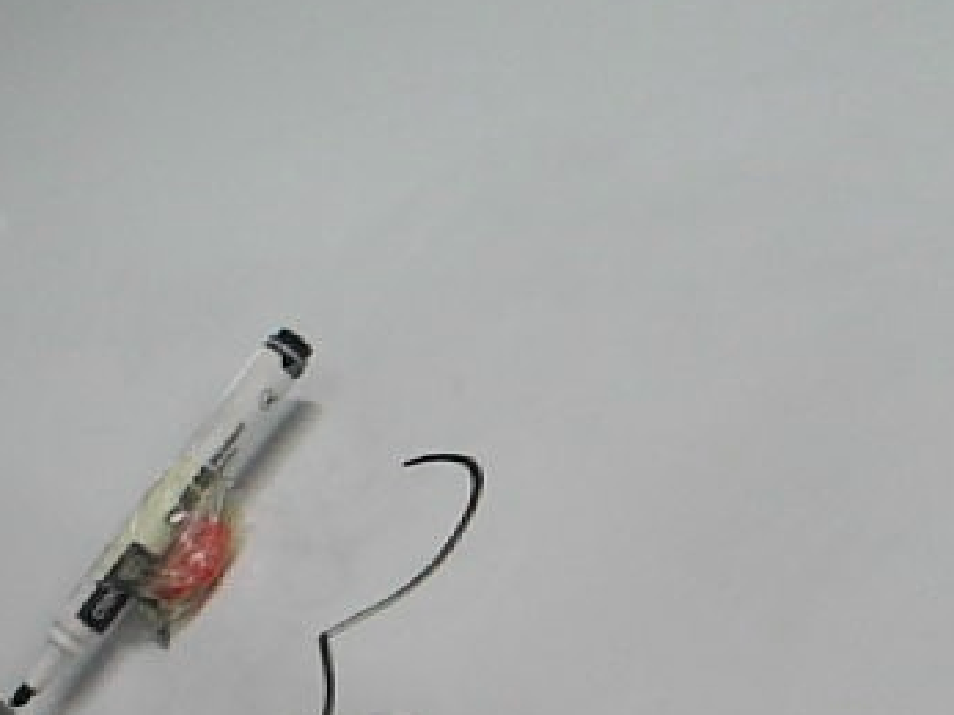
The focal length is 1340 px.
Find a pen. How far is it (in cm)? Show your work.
Position in the image: (237, 427)
Edges: (22, 705), (303, 339)
Size in the image = √((303 − 22)² + (705 − 339)²) = 461 px
True size ≈ 13.8 cm
Depth = focal length × true size ÷ size in the image = 1340 × 13.8 ÷ 461 = 40.1 cm
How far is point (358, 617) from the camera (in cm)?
37.2
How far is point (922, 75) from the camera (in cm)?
37.4
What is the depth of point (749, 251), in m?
0.37
